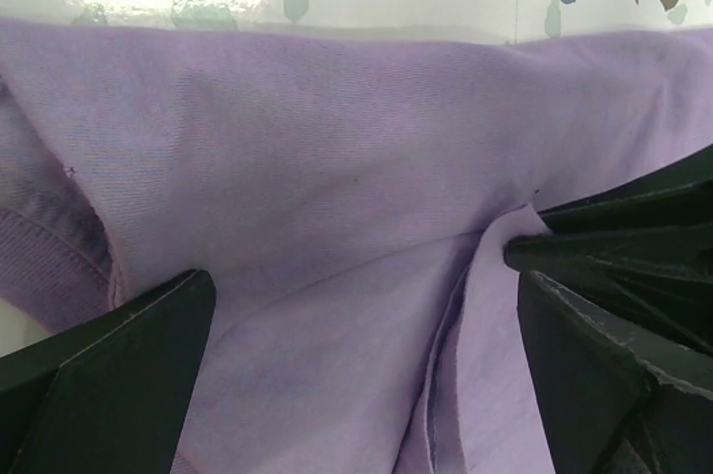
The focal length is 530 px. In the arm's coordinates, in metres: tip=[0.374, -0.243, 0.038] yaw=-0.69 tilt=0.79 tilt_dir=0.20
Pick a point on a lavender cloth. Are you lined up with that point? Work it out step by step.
Lavender cloth: at (348, 183)
Spot straight below the gripper: (328, 257)
Gap right in the picture ~ 0.006 m
Gap up in the picture ~ 0.023 m
Picture right, in the arm's axes = (cos(yaw), sin(yaw)) = (cos(-0.69), sin(-0.69)) = (0.771, -0.637)
Picture up, in the arm's axes = (-sin(yaw), cos(yaw)) = (0.637, 0.771)
Move = gap right * picture right + gap up * picture up = 0.006 * (0.771, -0.637) + 0.023 * (0.637, 0.771) = (0.019, 0.014) m
New position = tip + move = (0.374, -0.243) + (0.019, 0.014) = (0.393, -0.229) m
Length of the move = sqrt(0.019**2 + 0.014**2) = 0.024 m
Lined up (within 0.02 m)? 0.024 >= 0.02, so no
